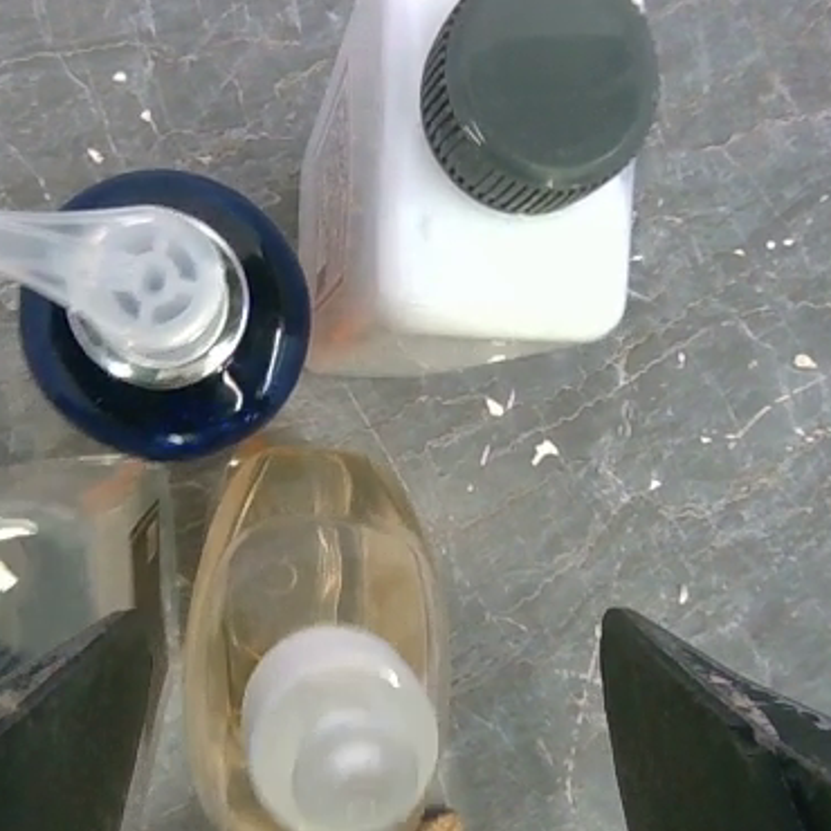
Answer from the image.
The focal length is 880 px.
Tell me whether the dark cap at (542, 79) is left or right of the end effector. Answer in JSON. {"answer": "right"}
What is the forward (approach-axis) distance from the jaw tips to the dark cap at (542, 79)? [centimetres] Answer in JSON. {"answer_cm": 5.2}
